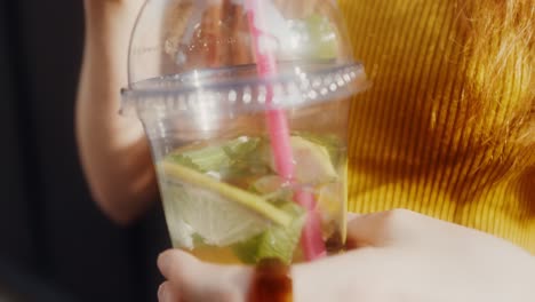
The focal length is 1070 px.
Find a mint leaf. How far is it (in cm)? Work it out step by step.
Location: (273, 239)
Opposite edges: (242, 261), (304, 219)
Size in pixels = sqrt((304 - 242)**2 + (261 - 219)**2) = 75 px
Physical size ~ 2.9 cm
Distance from the camera = focal length * physical size / size in pixels = 1070 * 2.9 / 75 = 41.4 cm
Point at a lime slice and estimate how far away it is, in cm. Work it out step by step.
Location: (215, 207)
Opposite edges: (162, 189), (285, 227)
Size in pixels = sqrt((285 - 162)**2 + (227 - 189)**2) = 129 px
Physical size ~ 5.1 cm
Distance from the camera = focal length * physical size / size in pixels = 1070 * 5.1 / 129 = 42.3 cm
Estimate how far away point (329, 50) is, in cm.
46.1
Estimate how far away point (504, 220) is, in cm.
59.5
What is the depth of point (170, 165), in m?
0.44
